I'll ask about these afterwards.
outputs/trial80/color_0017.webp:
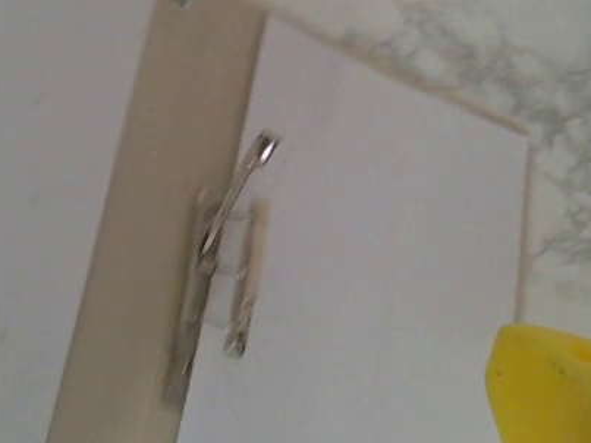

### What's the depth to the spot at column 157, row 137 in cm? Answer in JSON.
{"answer_cm": 26.3}

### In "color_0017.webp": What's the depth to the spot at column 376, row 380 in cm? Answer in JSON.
{"answer_cm": 32.6}

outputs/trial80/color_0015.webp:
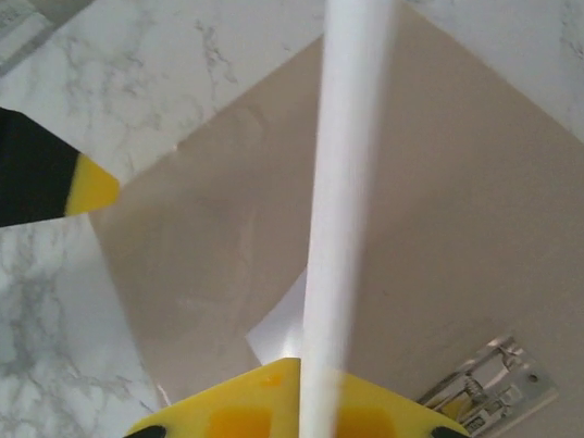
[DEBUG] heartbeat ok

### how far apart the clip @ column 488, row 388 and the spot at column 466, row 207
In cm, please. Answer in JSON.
{"answer_cm": 10.3}

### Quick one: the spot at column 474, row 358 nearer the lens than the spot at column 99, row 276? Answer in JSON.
{"answer": true}

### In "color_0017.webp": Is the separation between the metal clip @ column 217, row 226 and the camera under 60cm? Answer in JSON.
{"answer": true}

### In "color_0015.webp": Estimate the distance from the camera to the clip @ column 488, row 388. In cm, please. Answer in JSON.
{"answer_cm": 22.1}

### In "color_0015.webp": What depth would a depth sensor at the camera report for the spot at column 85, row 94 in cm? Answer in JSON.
{"answer_cm": 42.9}

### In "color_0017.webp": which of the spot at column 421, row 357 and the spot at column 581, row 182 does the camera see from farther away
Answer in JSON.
{"answer": "spot at column 581, row 182"}

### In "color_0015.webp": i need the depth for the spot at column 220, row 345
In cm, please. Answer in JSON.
{"answer_cm": 28.3}

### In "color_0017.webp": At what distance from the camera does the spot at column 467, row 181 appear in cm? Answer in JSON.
{"answer_cm": 37.3}

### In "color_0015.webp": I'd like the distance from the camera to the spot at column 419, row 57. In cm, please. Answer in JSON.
{"answer_cm": 30.7}

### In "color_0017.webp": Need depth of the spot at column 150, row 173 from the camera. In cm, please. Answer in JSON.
{"answer_cm": 26.1}

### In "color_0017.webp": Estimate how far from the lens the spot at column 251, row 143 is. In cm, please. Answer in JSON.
{"answer_cm": 29.0}

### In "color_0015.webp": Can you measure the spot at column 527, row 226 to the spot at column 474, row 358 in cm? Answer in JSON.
{"answer_cm": 8.1}

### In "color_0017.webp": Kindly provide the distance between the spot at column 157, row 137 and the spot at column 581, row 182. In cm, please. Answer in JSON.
{"answer_cm": 32.1}

